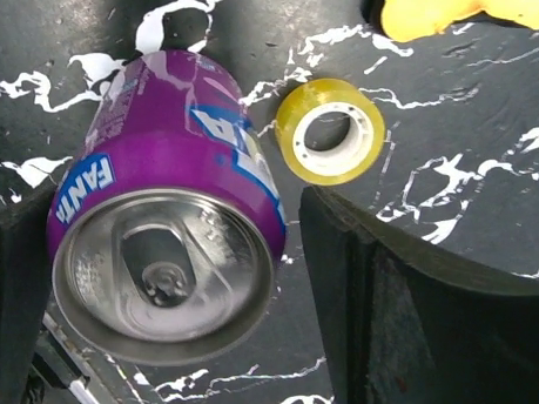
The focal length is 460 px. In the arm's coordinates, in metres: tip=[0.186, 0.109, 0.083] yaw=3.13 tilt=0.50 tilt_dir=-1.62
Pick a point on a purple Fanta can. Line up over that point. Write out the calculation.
Purple Fanta can: at (168, 253)
Going straight down, the gripper lands at: (184, 192)
Offset right in the image ≈ -0.004 m
Offset up in the image ≈ 0.007 m (measured in the arm's xy plane; from this camera angle, the point appears below the landing spot)
Image right, in the arm's axes = (cos(yaw), sin(yaw)) = (cos(3.13), sin(3.13)) = (-1.000, 0.012)
Image up, in the arm's axes = (-sin(yaw), cos(yaw)) = (-0.012, -1.000)
Move = offset right × image right + offset up × image up = -0.004 × (-1.000, 0.012) + 0.007 × (-0.012, -1.000) = (0.004, -0.007) m
Target = tip + move = (0.186, 0.109) + (0.004, -0.007) = (0.190, 0.102) m
Length of the move = √(0.004² + (-0.007)²) = 0.008 m
Lined up already (within 0.02 m)? 0.008 < 0.02, so yes
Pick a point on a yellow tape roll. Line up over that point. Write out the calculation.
Yellow tape roll: at (330, 130)
Going straight down, the gripper lands at: (184, 192)
Offset right in the image ≈ 0.069 m
Offset up in the image ≈ -0.005 m (measured in the arm's xy plane; from this camera angle, the point appears above the landing spot)
Image right, in the arm's axes = (cos(yaw), sin(yaw)) = (cos(3.13), sin(3.13)) = (-1.000, 0.012)
Image up, in the arm's axes = (-sin(yaw), cos(yaw)) = (-0.012, -1.000)
Move = offset right × image right + offset up × image up = 0.069 × (-1.000, 0.012) + (-0.005) × (-0.012, -1.000) = (-0.069, 0.006) m
Target = tip + move = (0.186, 0.109) + (-0.069, 0.006) = (0.117, 0.115) m
Length of the move = √((-0.069)² + 0.006²) = 0.069 m
Lined up already (within 0.02 m)? 0.069 ≥ 0.02, so no
